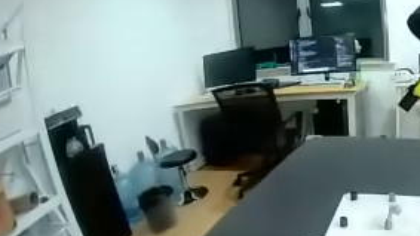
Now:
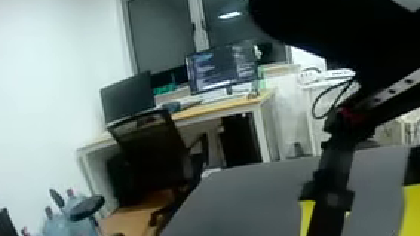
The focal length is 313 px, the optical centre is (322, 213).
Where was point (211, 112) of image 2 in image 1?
[308, 93]
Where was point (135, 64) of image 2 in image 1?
[239, 38]
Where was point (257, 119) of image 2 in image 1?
[350, 107]
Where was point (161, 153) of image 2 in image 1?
[260, 120]
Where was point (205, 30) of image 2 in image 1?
[309, 17]
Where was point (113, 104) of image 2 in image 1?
[215, 71]
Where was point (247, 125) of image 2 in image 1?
[340, 110]
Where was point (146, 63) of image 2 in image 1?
[250, 38]
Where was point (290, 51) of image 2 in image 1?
[387, 49]
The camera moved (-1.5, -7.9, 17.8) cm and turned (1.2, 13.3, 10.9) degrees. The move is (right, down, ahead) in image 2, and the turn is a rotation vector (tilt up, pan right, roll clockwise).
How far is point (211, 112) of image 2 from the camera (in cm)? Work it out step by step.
Match in image 1: (308, 93)
Lens distortion: too large to triangulate
Depth by eye ≈ 191.6 cm
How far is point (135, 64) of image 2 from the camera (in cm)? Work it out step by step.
Match in image 1: (239, 38)
Lens distortion: too large to triangulate
Depth by eye ≈ 248.3 cm
